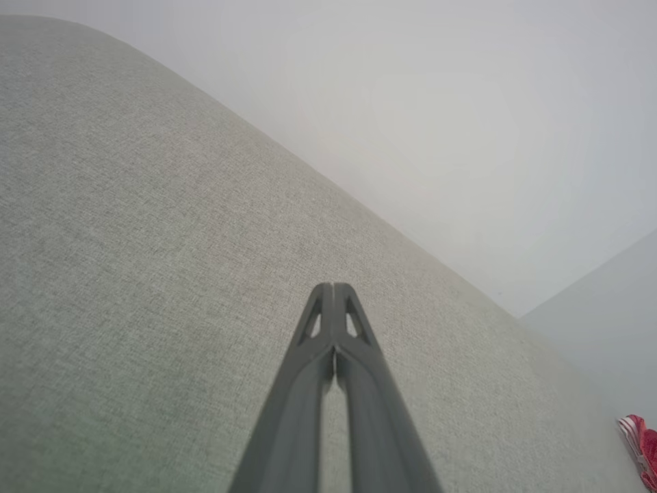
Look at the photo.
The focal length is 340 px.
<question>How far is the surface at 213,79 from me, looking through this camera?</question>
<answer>It's about 23.7 in away.</answer>
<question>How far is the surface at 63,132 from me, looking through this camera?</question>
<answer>It's about 9.2 in away.</answer>
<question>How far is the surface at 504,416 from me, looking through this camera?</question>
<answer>It's about 11.5 in away.</answer>
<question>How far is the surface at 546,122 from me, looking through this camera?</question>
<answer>It's about 22.7 in away.</answer>
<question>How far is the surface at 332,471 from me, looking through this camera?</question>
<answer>It's about 7.0 in away.</answer>
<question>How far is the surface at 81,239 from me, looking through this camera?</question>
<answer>It's about 7.3 in away.</answer>
